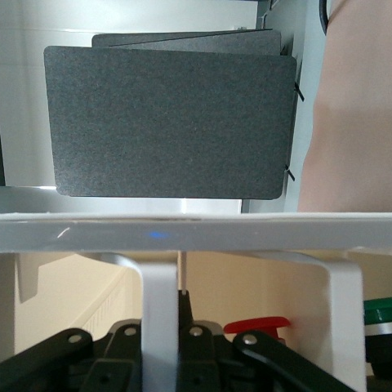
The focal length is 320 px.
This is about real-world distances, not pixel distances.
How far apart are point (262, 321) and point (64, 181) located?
265.1 centimetres

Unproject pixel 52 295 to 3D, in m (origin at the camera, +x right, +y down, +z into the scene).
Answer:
(-0.073, 0.051, 0.159)

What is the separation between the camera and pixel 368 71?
0.370m

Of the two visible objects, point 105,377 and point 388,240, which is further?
point 388,240

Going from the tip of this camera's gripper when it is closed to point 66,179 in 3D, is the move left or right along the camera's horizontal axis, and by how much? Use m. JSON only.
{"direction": "left", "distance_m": 1.043}

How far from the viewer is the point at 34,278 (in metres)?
0.135

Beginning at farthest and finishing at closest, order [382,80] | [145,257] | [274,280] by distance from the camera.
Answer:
[382,80]
[274,280]
[145,257]

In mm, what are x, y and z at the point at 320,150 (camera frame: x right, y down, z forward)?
(192, -70, 492)

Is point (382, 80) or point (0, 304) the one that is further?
point (382, 80)

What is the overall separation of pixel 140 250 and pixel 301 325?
92mm

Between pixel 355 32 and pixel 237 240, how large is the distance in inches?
16.21

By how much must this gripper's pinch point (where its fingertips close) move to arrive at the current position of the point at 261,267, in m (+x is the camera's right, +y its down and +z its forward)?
(0.051, -0.023, 0.021)

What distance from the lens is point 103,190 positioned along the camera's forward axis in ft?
8.546

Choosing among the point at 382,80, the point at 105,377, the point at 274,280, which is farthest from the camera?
the point at 382,80

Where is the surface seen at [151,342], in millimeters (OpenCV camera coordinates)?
(-15, 48, 102)

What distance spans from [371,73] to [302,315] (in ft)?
1.078

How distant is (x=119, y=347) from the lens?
0.359ft

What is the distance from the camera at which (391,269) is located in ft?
0.579

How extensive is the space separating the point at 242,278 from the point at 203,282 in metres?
0.027

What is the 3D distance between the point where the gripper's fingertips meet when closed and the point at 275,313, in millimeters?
60

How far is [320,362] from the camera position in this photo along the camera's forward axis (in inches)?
4.99

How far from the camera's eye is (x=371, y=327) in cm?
16.9

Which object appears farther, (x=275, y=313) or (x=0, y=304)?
(x=275, y=313)

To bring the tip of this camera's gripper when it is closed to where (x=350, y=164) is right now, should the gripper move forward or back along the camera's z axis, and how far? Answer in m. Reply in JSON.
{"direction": "forward", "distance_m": 0.240}

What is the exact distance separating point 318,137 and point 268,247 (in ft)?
1.423

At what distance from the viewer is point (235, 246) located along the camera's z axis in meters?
0.106

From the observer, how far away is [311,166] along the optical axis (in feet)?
1.702
